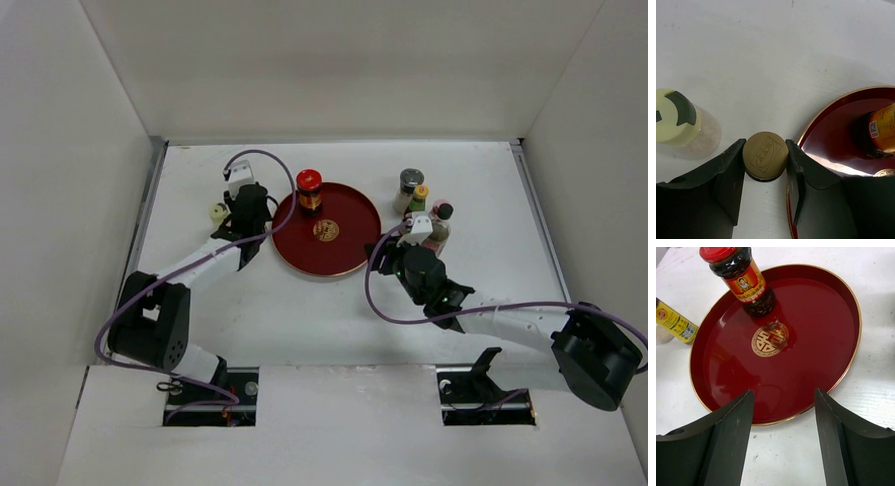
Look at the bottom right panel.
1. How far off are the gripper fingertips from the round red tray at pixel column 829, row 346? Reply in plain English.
From the fingertips, the distance to the round red tray at pixel column 829, row 346 comes to 6.6 in.
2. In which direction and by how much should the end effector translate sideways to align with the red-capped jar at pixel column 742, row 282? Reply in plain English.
Lining my fingers up with the red-capped jar at pixel column 742, row 282 takes a sideways move of 2.6 in to the left.
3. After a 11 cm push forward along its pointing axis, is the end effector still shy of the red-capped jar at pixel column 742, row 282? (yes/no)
Yes.
